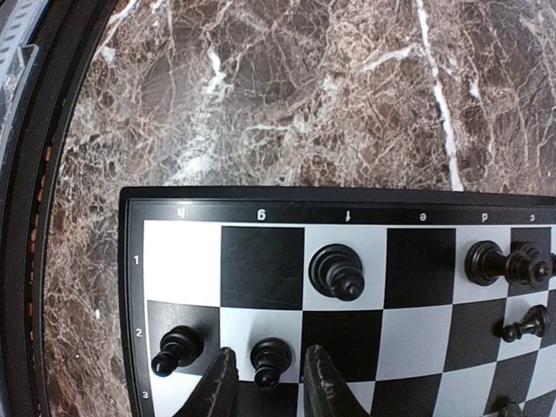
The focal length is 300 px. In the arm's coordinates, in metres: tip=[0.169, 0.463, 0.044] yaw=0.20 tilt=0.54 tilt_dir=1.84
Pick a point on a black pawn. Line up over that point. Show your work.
Black pawn: at (271, 354)
Where the gripper would land: (271, 360)
Gap right in the picture ≈ 0.000 m
Gap up in the picture ≈ 0.000 m
Picture right, in the arm's axes = (cos(yaw), sin(yaw)) = (cos(0.20), sin(0.20)) = (0.980, 0.199)
Picture up, in the arm's axes = (-sin(yaw), cos(yaw)) = (-0.199, 0.980)
Move = gap right × picture right + gap up × picture up = 0.000 × (0.980, 0.199) + 0.000 × (-0.199, 0.980) = (0.000, 0.000) m
New position = tip + move = (0.169, 0.463) + (0.000, 0.000) = (0.169, 0.463) m
Length of the move = √(0.000² + 0.000²) = 0.000 m
Lined up to begin with (within 0.02 m)? 0.000 < 0.02, so yes
